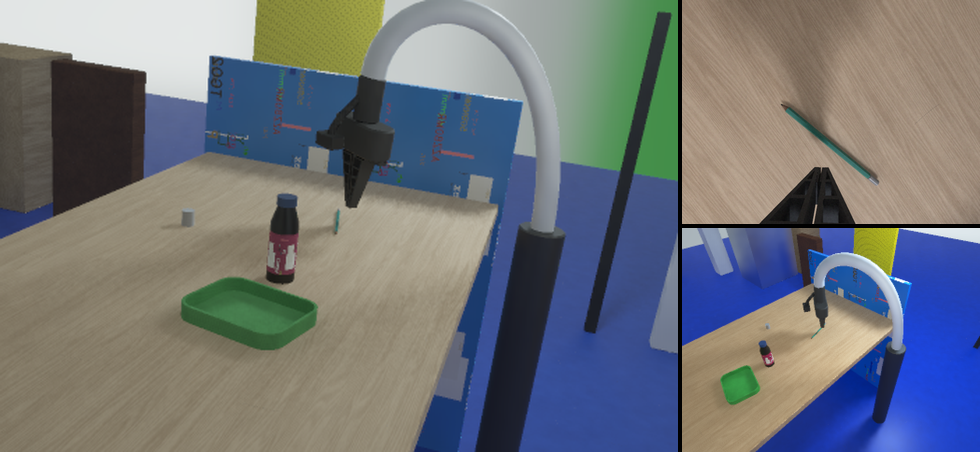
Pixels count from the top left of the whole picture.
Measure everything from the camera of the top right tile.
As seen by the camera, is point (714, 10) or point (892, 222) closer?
point (714, 10)

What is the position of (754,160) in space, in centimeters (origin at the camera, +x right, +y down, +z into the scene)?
(-8.9, 5.6, 14.8)

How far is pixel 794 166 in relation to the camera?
15.1cm

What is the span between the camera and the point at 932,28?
0.500 feet

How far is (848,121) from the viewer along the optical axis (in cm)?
15.2

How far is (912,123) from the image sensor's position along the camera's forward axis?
15.6cm

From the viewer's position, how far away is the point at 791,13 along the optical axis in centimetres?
14.3

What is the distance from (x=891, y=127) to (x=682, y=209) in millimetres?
263

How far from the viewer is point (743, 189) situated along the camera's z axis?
0.148 m

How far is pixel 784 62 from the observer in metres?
0.145

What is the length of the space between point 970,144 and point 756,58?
0.282 meters

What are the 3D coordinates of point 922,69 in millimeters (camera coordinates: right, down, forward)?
(111, -52, 154)

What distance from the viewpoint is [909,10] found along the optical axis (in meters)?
0.150

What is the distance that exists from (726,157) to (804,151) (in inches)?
3.54

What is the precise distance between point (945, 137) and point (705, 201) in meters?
0.299
